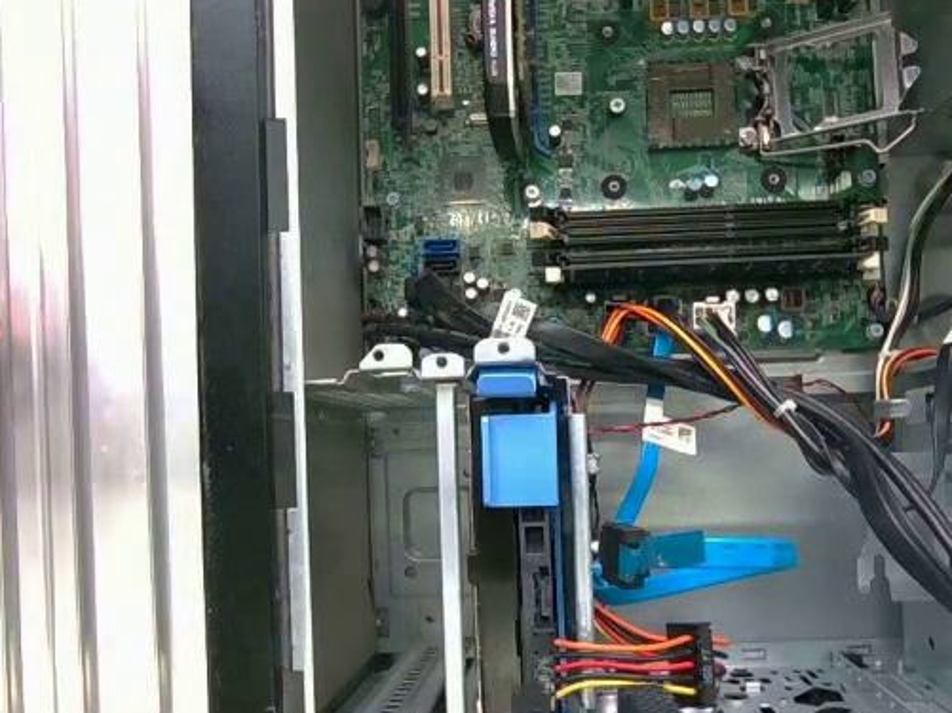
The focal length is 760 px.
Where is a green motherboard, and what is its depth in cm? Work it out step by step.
Location: (637, 97)
Edges: (363, 158), (878, 158)
Apparent size = 878 − 363 = 515 px
True size ≈ 24.1 cm
Distance = focal length × true size / apparent size = 760 × 24.1 / 515 = 35.6 cm
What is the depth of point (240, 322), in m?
0.202
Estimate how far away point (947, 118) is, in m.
0.321
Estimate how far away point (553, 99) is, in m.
0.358
